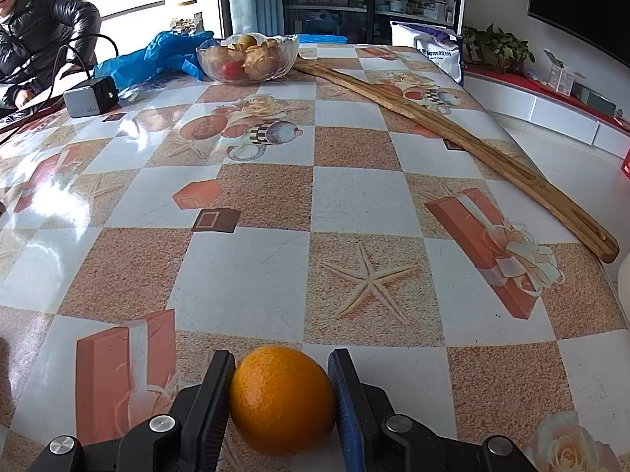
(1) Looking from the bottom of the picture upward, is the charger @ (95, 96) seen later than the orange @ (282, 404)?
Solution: yes
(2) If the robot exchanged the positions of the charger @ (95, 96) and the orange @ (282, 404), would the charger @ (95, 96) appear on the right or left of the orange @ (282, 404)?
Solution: right
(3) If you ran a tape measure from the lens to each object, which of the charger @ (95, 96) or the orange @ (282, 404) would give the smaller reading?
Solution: the orange
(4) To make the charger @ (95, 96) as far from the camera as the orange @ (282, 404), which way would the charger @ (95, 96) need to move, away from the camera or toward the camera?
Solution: toward the camera
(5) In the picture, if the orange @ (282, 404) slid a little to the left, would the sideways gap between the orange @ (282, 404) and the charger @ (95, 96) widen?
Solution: no
